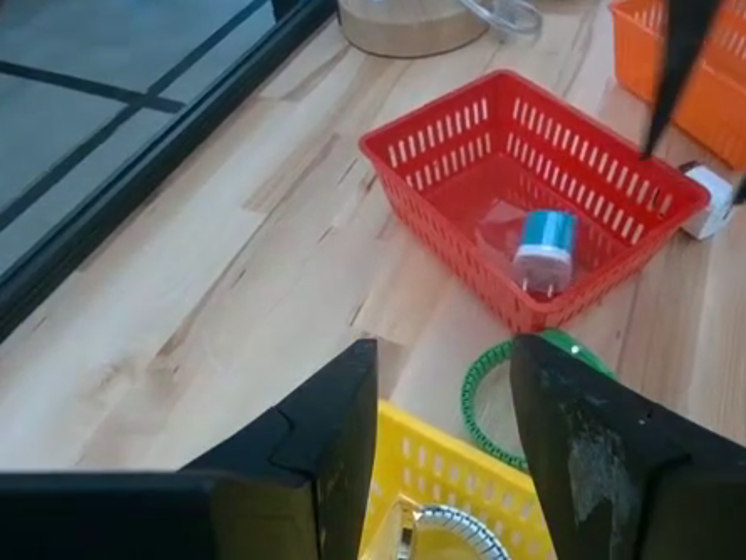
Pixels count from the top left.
does the yellow basket at pixel (438, 495) fall within 0.076 metres of gripper tips -> no
